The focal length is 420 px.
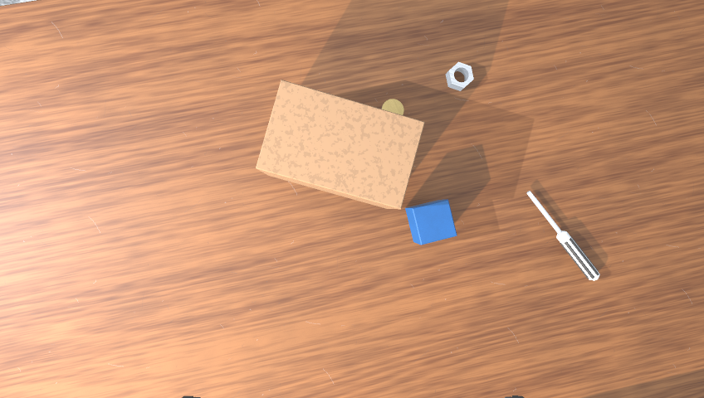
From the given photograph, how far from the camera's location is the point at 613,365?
48.4 centimetres

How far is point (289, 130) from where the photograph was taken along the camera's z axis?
375 mm

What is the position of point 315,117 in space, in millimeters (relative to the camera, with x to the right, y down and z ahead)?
(-33, -73, 377)

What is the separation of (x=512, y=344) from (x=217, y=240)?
1.154ft

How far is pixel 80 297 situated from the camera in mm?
448

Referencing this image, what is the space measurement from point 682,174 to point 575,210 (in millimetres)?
137

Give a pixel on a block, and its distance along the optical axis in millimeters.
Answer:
(431, 221), 434 millimeters

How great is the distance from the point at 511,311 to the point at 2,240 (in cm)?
55.9

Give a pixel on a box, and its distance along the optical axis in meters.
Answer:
[339, 146], 0.378 meters

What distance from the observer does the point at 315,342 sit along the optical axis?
1.518 feet

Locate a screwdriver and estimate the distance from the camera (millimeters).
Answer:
[569,245], 470 millimeters

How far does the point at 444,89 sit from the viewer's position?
477 mm

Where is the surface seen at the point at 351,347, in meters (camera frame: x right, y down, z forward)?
(0.000, 0.164, 0.465)

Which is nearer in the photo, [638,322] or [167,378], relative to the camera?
[167,378]

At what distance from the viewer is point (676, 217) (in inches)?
19.39

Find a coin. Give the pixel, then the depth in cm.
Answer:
[393,106], 47.1 cm

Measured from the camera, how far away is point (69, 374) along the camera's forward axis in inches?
17.53

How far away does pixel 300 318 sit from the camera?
462mm

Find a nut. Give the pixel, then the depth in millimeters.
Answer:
[466, 73], 472 millimeters

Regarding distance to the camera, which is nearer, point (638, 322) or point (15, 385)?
point (15, 385)

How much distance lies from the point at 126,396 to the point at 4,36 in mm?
407
